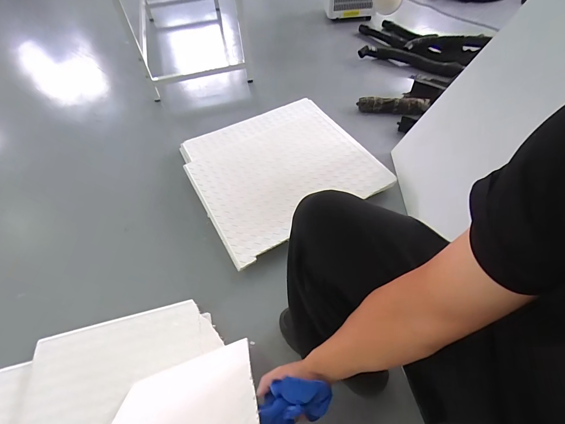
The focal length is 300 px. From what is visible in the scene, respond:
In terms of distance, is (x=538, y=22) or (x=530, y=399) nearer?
(x=530, y=399)

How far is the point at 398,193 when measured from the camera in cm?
104.3

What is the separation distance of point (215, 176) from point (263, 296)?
454mm

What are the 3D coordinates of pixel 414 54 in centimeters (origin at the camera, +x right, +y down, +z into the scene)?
(67.0, -80.0, 151.6)

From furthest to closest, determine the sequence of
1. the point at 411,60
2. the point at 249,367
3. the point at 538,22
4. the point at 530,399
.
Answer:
the point at 411,60 → the point at 538,22 → the point at 249,367 → the point at 530,399

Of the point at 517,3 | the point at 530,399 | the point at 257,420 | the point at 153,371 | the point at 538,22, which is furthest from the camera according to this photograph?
the point at 517,3

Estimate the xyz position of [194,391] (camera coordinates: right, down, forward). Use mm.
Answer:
(-167, 340, 566)

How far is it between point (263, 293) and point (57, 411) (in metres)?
0.53

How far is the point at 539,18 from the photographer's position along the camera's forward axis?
0.80 m

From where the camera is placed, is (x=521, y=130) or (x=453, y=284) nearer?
(x=453, y=284)

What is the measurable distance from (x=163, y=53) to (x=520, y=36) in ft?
7.37

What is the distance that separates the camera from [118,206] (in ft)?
5.93

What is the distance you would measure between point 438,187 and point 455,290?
1014mm

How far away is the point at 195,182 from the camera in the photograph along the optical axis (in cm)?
103.9

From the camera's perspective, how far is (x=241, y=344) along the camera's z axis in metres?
0.70

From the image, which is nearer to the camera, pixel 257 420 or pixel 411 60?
pixel 257 420

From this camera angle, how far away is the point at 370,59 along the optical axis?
1629 mm

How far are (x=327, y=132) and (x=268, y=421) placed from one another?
93.5 centimetres

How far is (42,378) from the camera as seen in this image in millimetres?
720

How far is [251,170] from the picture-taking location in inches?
41.27

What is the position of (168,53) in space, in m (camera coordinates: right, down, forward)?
(-0.877, -1.226, 2.306)

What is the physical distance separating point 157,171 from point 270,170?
2.700ft

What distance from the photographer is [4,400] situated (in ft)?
2.32
